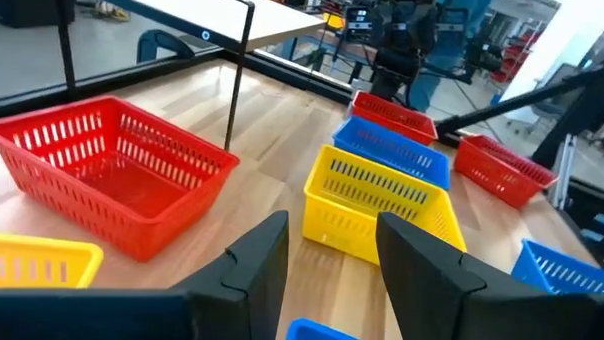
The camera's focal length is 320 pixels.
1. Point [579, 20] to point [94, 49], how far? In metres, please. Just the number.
4.27
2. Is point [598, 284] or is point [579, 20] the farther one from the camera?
point [579, 20]
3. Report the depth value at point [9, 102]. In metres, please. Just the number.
0.33
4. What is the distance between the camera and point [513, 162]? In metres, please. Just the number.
0.60
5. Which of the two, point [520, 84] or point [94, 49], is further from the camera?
point [520, 84]
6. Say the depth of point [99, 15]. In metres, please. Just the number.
3.44
